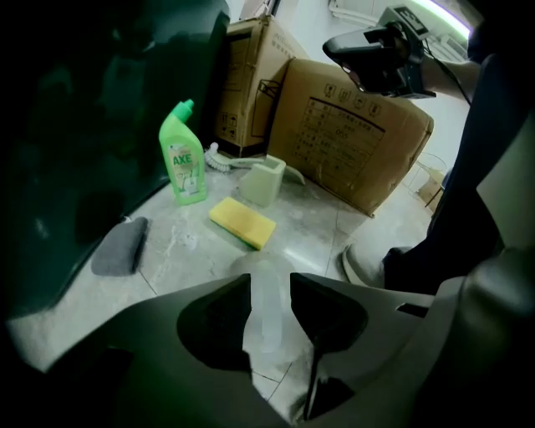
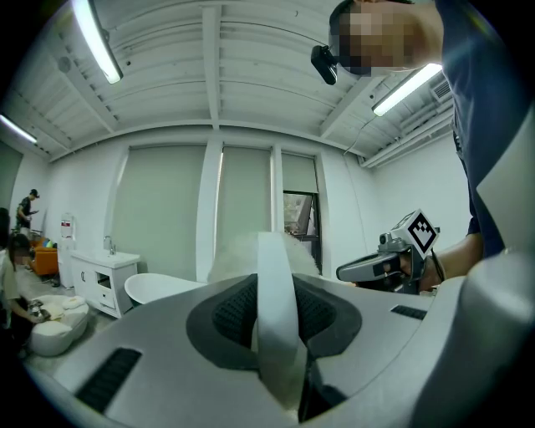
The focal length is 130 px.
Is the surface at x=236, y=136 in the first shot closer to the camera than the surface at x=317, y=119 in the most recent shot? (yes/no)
yes
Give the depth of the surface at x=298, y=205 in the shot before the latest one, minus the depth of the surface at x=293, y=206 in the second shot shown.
-1.737 m
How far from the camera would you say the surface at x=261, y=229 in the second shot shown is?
1.791 m
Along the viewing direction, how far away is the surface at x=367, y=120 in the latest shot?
1.536 m
